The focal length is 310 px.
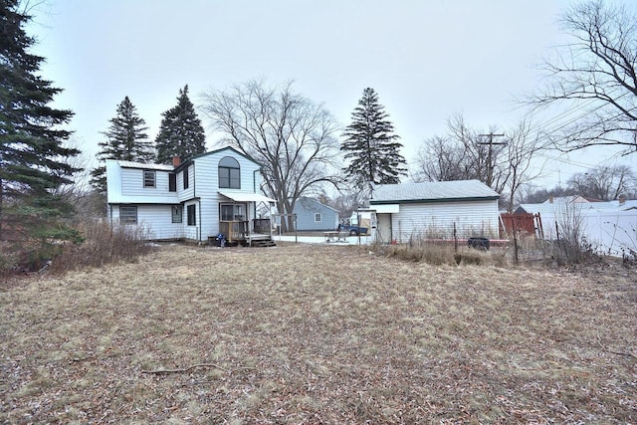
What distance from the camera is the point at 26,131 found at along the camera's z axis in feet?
30.0

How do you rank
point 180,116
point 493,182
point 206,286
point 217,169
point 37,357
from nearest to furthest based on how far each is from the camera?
point 37,357 < point 206,286 < point 217,169 < point 493,182 < point 180,116

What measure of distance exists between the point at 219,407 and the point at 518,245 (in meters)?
10.0

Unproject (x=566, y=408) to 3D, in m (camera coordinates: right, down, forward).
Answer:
(1.94, 1.53, 2.45)

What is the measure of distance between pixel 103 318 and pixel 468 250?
927 cm

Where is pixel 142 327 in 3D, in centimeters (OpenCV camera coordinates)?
(-238, 156, 424)

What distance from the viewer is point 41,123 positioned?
32.0 ft

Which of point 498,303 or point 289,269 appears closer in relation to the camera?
point 498,303

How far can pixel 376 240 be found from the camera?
12109 millimetres

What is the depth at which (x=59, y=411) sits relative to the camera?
2.44 m

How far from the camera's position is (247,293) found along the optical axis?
600cm

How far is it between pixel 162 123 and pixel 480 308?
3729 centimetres

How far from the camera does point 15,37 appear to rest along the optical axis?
28.8 ft

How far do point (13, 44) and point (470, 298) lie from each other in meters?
13.3

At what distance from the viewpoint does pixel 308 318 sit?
4.63 meters

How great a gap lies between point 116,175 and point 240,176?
6.68 meters

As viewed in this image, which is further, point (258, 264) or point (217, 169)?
point (217, 169)

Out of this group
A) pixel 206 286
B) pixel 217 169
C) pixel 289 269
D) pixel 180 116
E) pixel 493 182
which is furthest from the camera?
pixel 180 116

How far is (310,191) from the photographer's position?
109ft

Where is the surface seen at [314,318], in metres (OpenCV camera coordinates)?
(-0.07, 1.57, 4.62)

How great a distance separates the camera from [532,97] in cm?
1471

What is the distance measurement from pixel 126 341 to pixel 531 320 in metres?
5.44
